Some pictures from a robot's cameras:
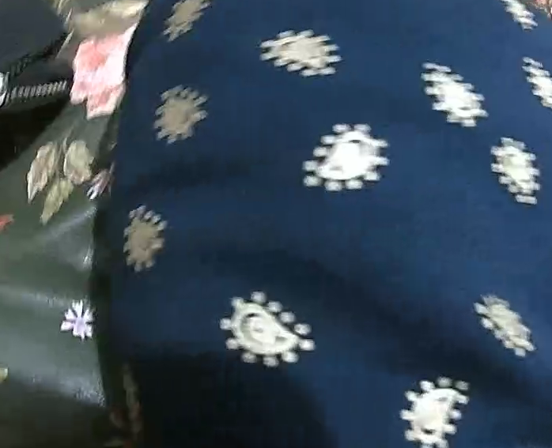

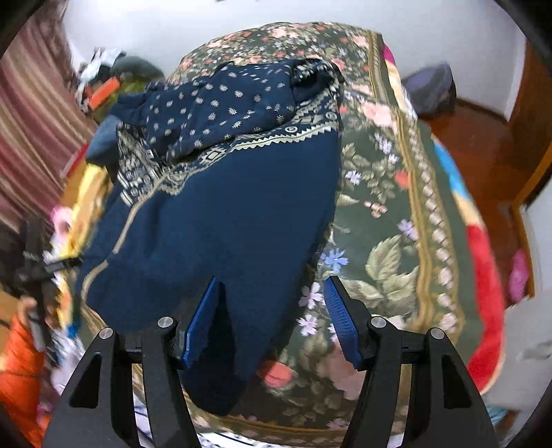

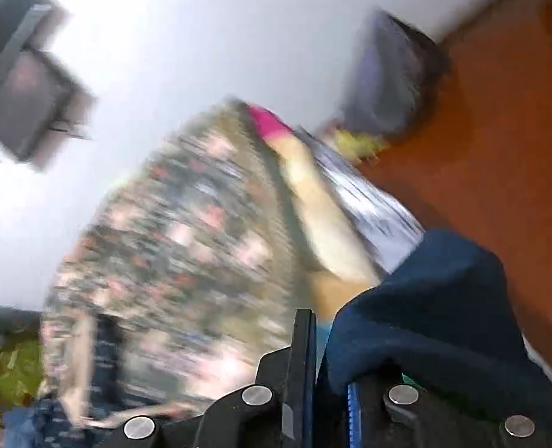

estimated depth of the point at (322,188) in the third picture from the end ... 66 millimetres
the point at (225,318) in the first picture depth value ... 67 millimetres
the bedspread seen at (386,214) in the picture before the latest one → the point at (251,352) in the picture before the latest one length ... 134 millimetres
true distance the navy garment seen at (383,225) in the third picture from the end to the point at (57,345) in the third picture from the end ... 92 millimetres
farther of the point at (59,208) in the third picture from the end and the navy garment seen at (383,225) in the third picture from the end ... the point at (59,208) in the third picture from the end
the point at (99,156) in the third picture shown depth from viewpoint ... 1447 millimetres
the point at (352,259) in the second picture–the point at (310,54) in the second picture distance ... 641 millimetres
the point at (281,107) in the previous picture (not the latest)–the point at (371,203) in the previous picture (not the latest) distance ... 143 millimetres
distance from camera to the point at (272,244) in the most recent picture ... 544 millimetres
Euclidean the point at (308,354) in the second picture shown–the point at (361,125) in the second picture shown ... 228 millimetres
